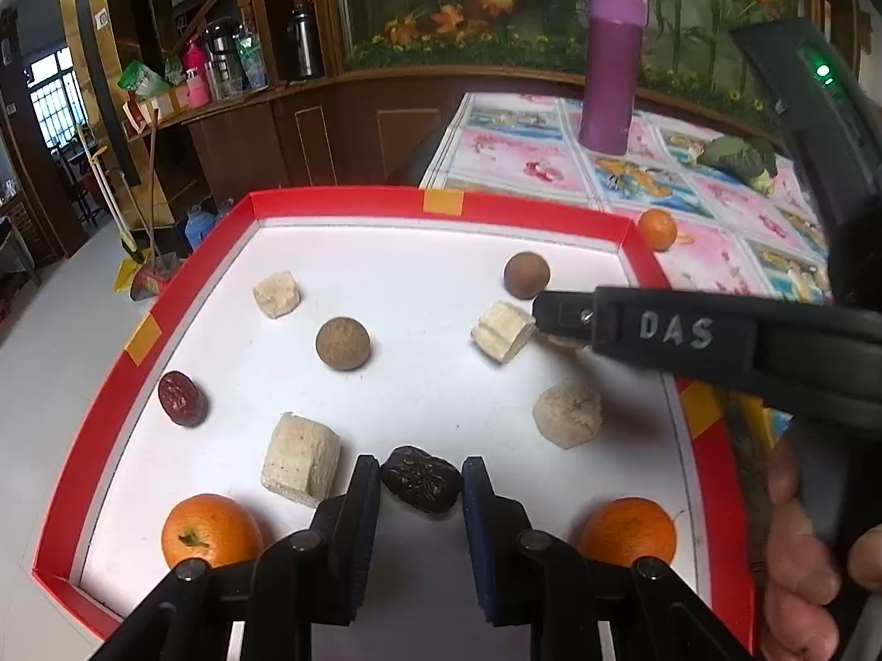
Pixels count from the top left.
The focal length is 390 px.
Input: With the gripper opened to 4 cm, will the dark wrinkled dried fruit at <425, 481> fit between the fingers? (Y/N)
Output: Y
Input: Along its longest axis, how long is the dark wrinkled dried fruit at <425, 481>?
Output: 2.6 cm
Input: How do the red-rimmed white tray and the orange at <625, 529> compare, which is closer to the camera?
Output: The orange
